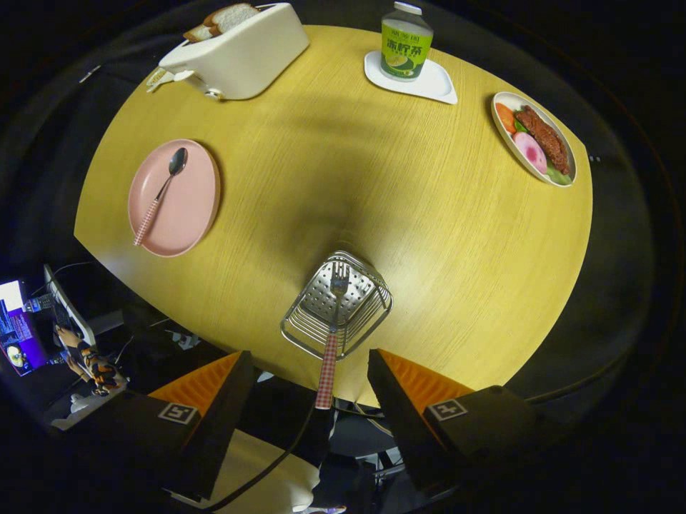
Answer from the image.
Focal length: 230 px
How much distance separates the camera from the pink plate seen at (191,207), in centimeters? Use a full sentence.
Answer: Measured from the camera, the pink plate seen at (191,207) is 28.7 cm away.
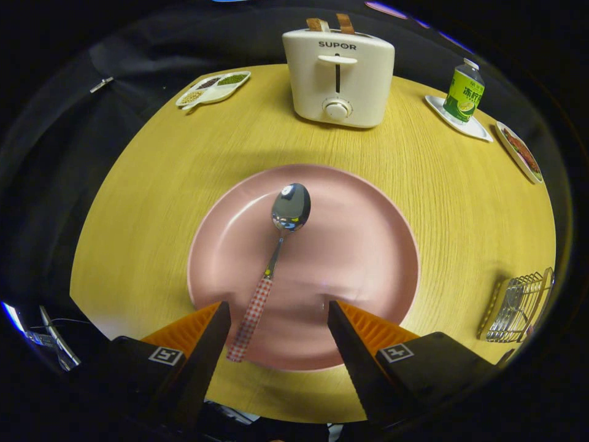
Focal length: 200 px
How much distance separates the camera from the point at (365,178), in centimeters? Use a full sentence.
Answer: Measured from the camera, the point at (365,178) is 21.2 cm away.
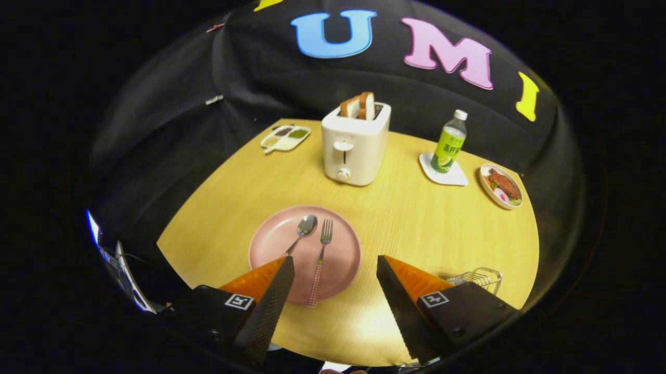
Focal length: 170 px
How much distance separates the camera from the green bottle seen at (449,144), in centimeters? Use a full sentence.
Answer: Measured from the camera, the green bottle seen at (449,144) is 33.2 cm away.
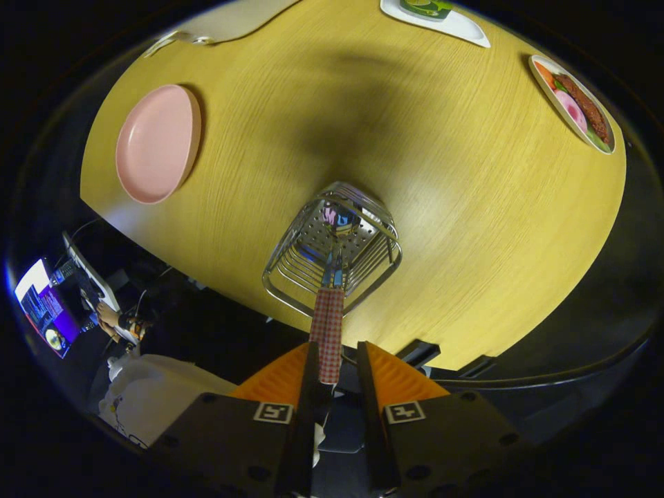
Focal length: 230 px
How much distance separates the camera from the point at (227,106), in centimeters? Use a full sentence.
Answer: Measured from the camera, the point at (227,106) is 19.1 cm away.
